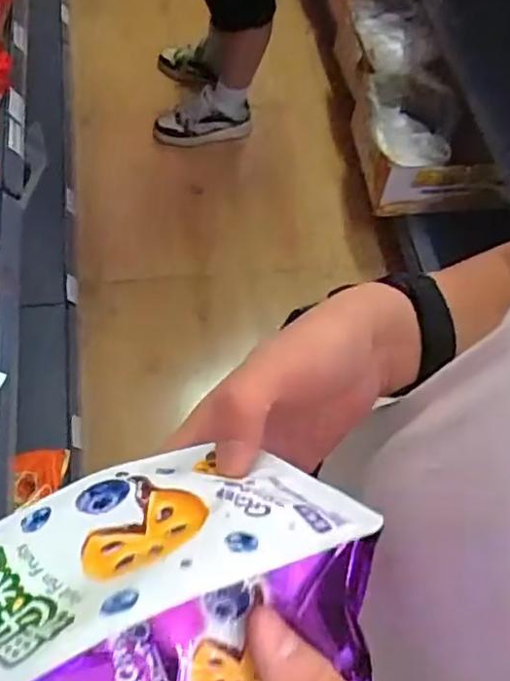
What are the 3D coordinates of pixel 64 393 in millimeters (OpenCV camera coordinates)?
(-432, 120, 1430)

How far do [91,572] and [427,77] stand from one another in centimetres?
172.9

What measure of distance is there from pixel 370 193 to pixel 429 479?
1.596m

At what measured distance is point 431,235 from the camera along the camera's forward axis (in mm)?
1779

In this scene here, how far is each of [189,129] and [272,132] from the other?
0.857 ft

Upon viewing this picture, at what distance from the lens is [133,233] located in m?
1.760

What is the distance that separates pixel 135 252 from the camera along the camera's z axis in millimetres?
1747

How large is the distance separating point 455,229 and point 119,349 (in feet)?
3.030

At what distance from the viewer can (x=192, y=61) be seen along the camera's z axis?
2118 mm

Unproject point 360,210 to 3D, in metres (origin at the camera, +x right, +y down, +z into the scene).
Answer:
(0.271, -0.343, 1.770)

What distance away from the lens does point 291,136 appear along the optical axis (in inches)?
81.74

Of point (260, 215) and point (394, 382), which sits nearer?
point (394, 382)

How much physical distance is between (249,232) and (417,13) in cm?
73.6

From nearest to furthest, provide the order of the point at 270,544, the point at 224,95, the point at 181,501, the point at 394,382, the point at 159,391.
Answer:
the point at 270,544, the point at 181,501, the point at 394,382, the point at 159,391, the point at 224,95

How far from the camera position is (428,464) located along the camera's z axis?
0.281 metres

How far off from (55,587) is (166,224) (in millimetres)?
1687

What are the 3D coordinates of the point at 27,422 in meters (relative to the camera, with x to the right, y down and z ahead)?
(-0.486, 0.176, 1.339)

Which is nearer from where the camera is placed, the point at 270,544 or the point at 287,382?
the point at 270,544

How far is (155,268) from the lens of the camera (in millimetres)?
1803

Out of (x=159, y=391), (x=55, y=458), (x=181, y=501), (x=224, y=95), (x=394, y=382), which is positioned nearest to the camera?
(x=181, y=501)

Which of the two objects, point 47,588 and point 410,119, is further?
point 410,119

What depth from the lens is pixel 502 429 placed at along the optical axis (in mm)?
245

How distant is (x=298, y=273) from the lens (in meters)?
2.026
